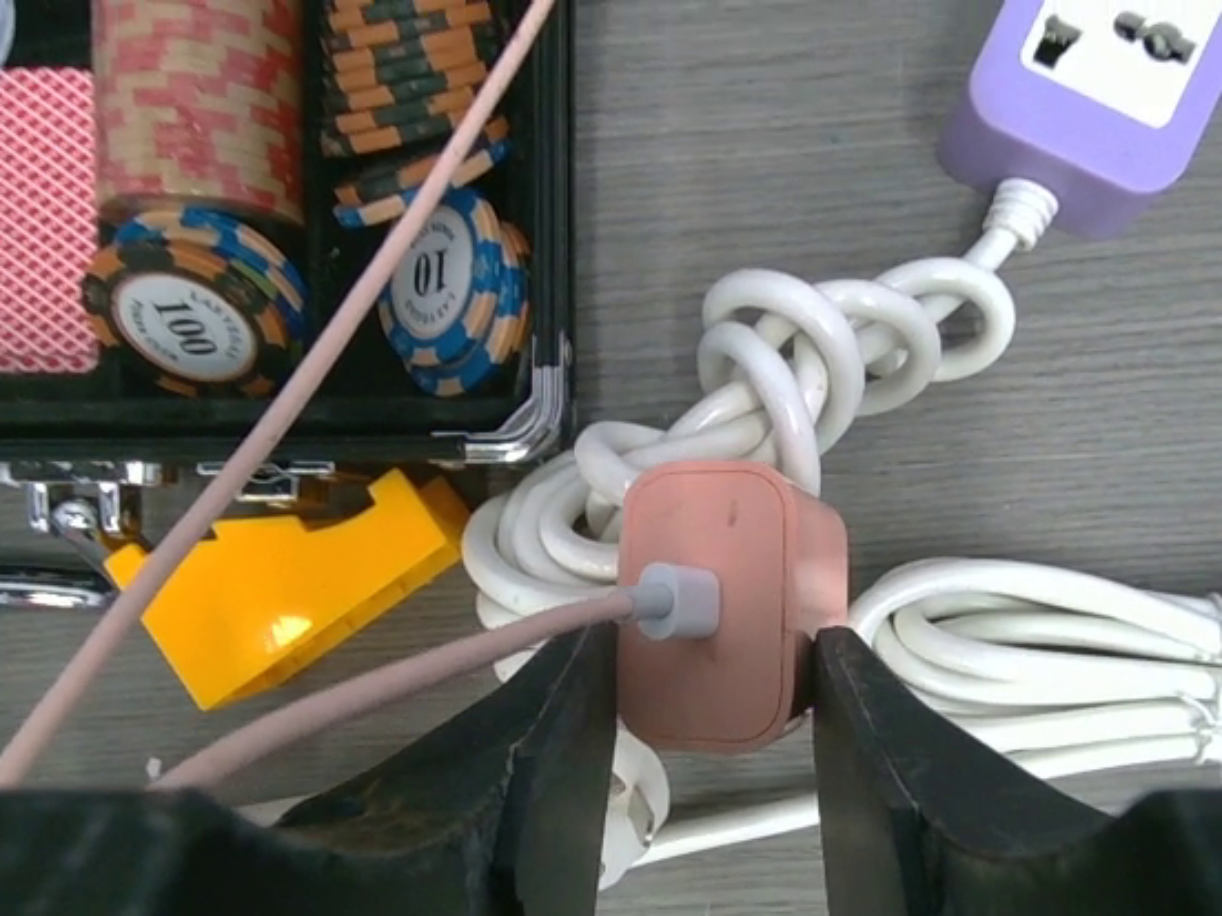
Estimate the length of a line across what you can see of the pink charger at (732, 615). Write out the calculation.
Actual span ≈ 4.1 cm
Endpoints: (730, 751), (735, 462)
Span in pixels = √((735 − 730)² + (751 − 462)²) = 289 px
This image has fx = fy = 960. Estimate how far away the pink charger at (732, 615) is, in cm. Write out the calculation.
Depth = focal length × actual span ÷ span in pixels = 960 × 4.1 ÷ 289 = 13.6 cm
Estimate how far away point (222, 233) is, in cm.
19.1
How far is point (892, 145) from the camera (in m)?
0.227
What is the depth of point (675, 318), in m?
0.228
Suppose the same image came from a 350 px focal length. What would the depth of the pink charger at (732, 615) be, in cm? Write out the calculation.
Depth = focal length × actual span ÷ span in pixels = 350 × 4.1 ÷ 289 = 5.0 cm
